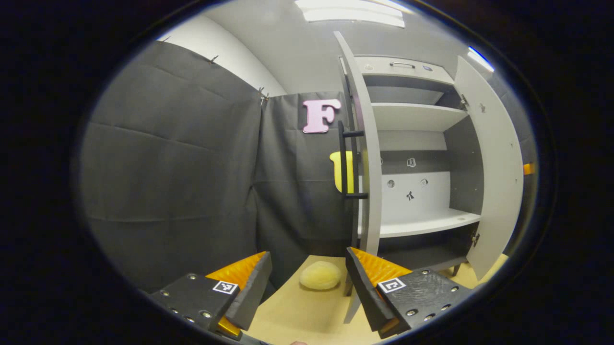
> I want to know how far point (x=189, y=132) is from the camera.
564 mm
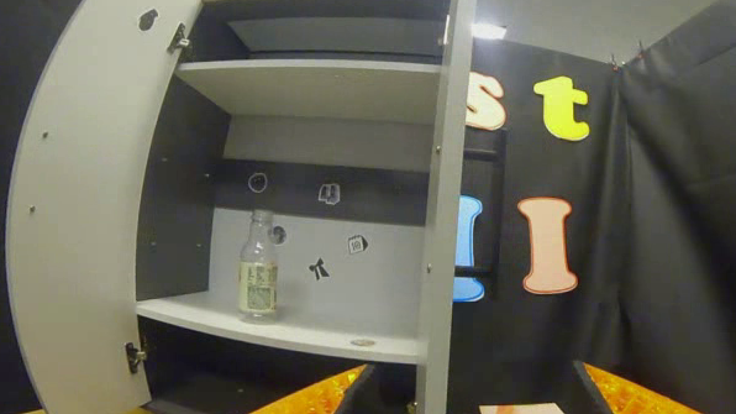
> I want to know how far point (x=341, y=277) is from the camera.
833 mm
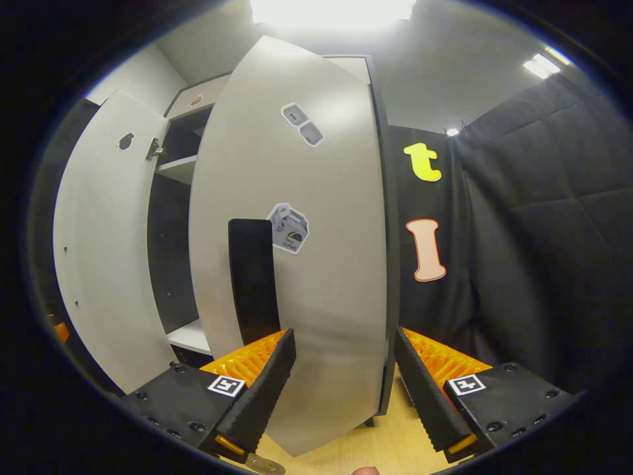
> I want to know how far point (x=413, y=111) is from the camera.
1011 mm
